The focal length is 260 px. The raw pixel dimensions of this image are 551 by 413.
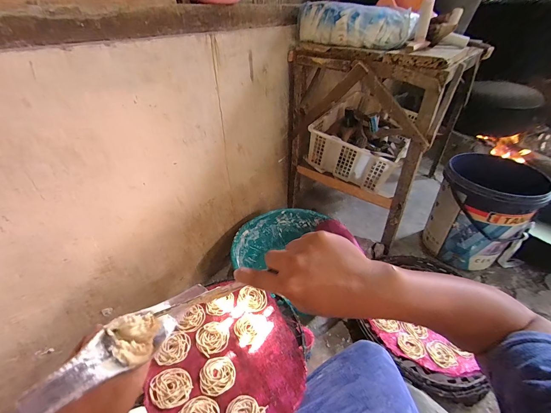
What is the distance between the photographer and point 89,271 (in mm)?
640

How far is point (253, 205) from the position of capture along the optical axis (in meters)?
1.15

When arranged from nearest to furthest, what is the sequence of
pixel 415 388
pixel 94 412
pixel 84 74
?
pixel 94 412
pixel 84 74
pixel 415 388

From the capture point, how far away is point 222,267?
105.3 centimetres

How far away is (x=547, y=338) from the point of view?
0.876 feet

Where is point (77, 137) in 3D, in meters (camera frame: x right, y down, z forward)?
(-0.396, -0.137, 0.527)

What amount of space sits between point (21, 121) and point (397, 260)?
114.2 cm

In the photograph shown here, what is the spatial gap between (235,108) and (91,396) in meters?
0.78

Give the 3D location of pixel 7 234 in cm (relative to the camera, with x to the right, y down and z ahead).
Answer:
(-49.3, 5.1, 48.7)

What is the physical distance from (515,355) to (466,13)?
51.77 inches

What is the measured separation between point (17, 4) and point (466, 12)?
1394mm

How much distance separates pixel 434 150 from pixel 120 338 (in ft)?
6.40

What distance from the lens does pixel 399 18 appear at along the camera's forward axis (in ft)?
2.67

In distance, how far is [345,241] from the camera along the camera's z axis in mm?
272

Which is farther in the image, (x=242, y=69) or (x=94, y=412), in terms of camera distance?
(x=242, y=69)

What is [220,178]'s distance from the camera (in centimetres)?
91.1

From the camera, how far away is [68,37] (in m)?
0.49

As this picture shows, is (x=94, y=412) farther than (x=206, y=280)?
No

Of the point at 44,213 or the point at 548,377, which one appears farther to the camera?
the point at 44,213

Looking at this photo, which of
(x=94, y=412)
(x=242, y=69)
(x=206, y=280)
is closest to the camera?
(x=94, y=412)

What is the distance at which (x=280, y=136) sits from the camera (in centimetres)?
112.8

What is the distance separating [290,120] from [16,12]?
2.774 feet

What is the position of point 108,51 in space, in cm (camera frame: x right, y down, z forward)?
(-33.0, -30.5, 52.1)
